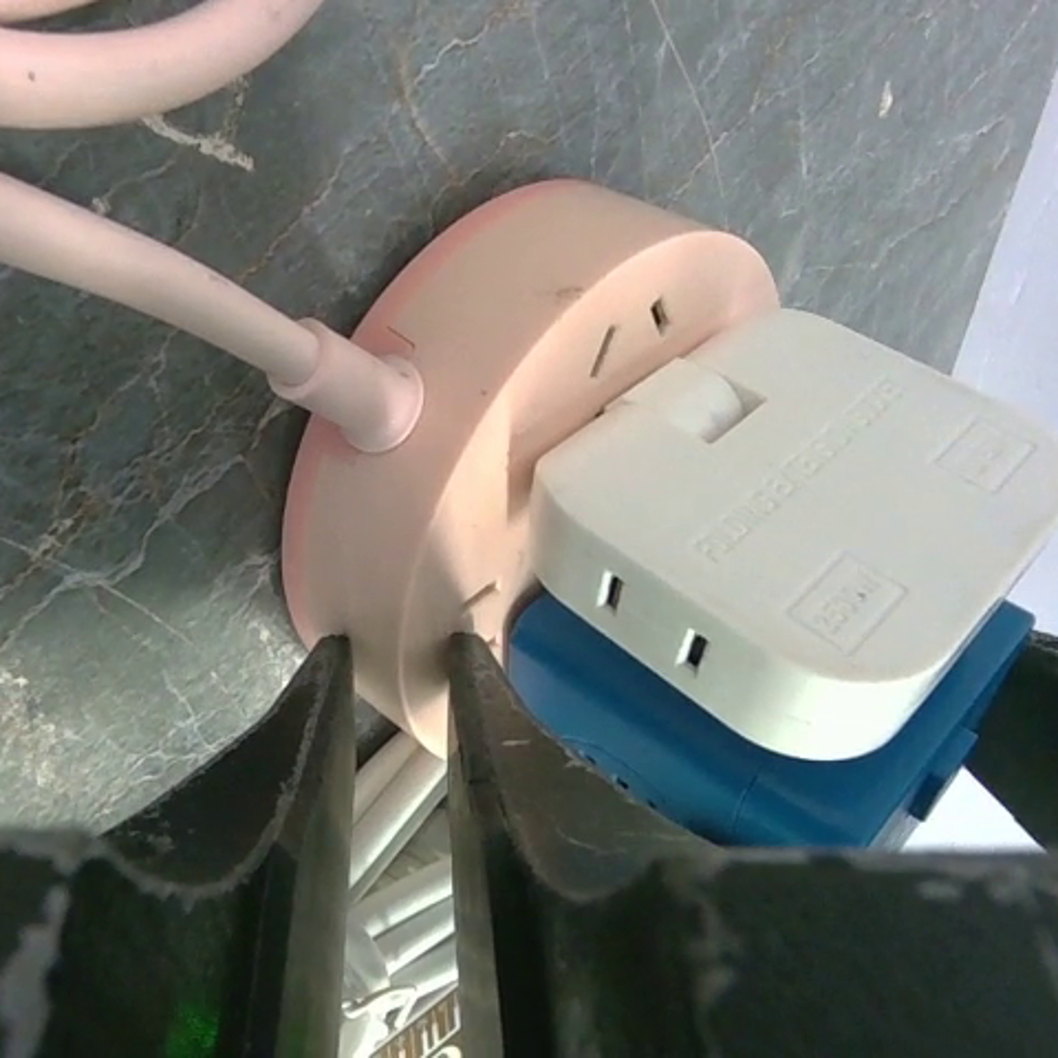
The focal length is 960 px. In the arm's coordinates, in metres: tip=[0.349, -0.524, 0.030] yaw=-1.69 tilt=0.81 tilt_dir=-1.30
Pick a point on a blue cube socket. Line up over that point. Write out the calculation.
Blue cube socket: pixel (748, 794)
Spot straight below the gripper: (307, 589)
Gap right in the picture ~ 0.015 m
Gap up in the picture ~ -0.002 m
Picture right, in the arm's axes = (cos(yaw), sin(yaw)) = (cos(-1.69), sin(-1.69)) = (-0.119, -0.993)
Picture up, in the arm's axes = (-sin(yaw), cos(yaw)) = (0.993, -0.119)
Move = gap right * picture right + gap up * picture up = 0.015 * (-0.119, -0.993) + (-0.002) * (0.993, -0.119) = (-0.004, -0.015) m
Target = tip + move = (0.349, -0.524) + (-0.004, -0.015) = (0.345, -0.539) m
Distance to move = sqrt((-0.004)**2 + (-0.015)**2) = 0.016 m
Lined up before moving (within 0.02 m)? 0.016 < 0.02, so yes
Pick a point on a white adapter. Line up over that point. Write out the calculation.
White adapter: pixel (801, 505)
Spot straight below the gripper: (307, 589)
Gap right in the picture ~ 0.031 m
Gap up in the picture ~ 0.033 m
Picture right, in the arm's axes = (cos(yaw), sin(yaw)) = (cos(-1.69), sin(-1.69)) = (-0.119, -0.993)
Picture up, in the arm's axes = (-sin(yaw), cos(yaw)) = (0.993, -0.119)
Move = gap right * picture right + gap up * picture up = 0.031 * (-0.119, -0.993) + 0.033 * (0.993, -0.119) = (0.029, -0.035) m
Target = tip + move = (0.349, -0.524) + (0.029, -0.035) = (0.378, -0.559) m
Distance to move = sqrt(0.029**2 + (-0.035)**2) = 0.045 m
Lined up before moving (within 0.02 m)? 0.045 >= 0.02, so no
